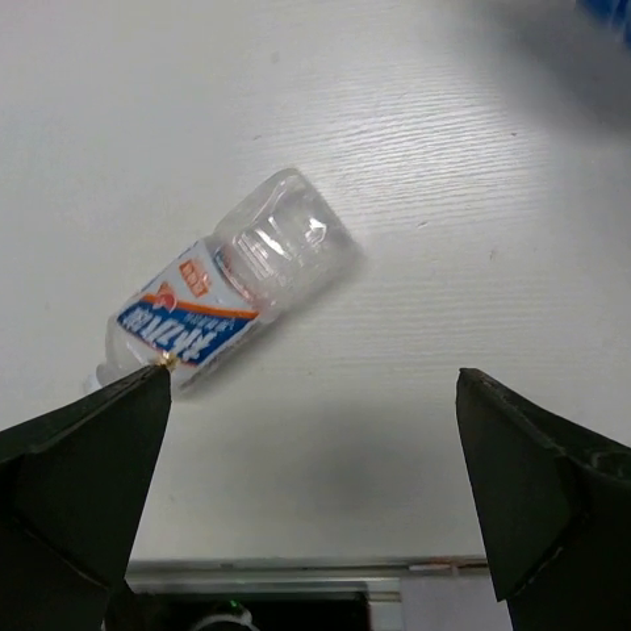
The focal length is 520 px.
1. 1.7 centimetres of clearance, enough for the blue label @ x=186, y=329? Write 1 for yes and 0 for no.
0
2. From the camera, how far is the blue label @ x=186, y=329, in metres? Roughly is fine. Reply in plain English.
In camera coordinates, the blue label @ x=186, y=329 has a depth of 0.29 metres.
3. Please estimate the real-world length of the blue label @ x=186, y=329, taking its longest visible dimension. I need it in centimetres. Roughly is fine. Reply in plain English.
A ruler laid along the blue label @ x=186, y=329 would read about 7 centimetres.
